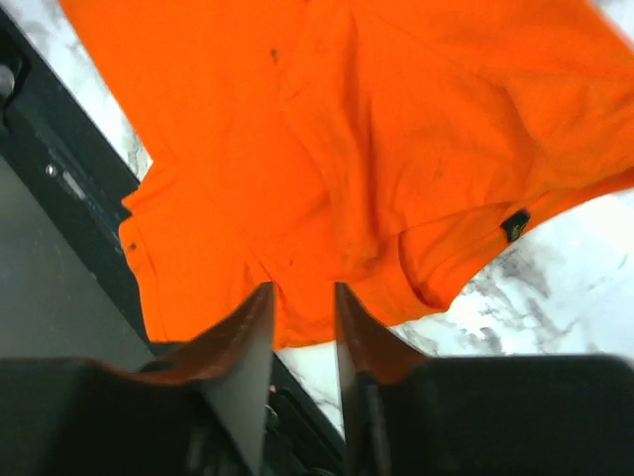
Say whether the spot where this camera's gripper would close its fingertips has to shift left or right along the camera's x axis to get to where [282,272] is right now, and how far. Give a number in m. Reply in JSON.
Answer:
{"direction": "left", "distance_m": 0.025}

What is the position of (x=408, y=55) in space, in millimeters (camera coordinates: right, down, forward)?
(58, -120, 252)

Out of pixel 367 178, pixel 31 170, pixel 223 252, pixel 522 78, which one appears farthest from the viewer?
pixel 31 170

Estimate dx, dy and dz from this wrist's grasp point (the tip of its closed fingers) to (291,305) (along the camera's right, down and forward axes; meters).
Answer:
(-0.018, 0.036, 0.180)

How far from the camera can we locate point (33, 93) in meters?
0.40

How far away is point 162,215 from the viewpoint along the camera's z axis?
35.6cm

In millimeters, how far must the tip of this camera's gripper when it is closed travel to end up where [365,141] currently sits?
155

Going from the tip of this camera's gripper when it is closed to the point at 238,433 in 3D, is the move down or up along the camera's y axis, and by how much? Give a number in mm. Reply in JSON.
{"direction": "down", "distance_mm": 19}

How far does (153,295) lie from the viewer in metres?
0.38

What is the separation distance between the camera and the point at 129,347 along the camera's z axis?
0.42m

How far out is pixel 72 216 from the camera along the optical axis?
1.341 feet

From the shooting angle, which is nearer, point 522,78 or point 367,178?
point 522,78

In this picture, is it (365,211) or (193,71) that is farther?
(193,71)

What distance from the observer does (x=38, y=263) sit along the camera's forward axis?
449mm

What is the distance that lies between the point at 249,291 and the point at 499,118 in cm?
23.7

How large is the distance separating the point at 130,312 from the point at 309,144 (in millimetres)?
269

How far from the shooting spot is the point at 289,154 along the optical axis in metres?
0.30

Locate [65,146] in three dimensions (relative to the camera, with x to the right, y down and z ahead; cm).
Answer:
(-26.0, -9.6, 39.3)

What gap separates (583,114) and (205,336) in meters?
0.21

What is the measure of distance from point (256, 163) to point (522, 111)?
0.635ft

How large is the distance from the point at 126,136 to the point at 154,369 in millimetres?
351

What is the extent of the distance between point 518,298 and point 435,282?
5.6 cm

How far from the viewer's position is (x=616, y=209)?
23.2 cm

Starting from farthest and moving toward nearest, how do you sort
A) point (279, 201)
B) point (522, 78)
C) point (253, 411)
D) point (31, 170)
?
point (31, 170), point (279, 201), point (522, 78), point (253, 411)

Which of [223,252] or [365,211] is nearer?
[365,211]

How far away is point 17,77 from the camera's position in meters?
0.40

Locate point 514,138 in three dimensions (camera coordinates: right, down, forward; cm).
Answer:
(11.8, -6.2, 23.4)
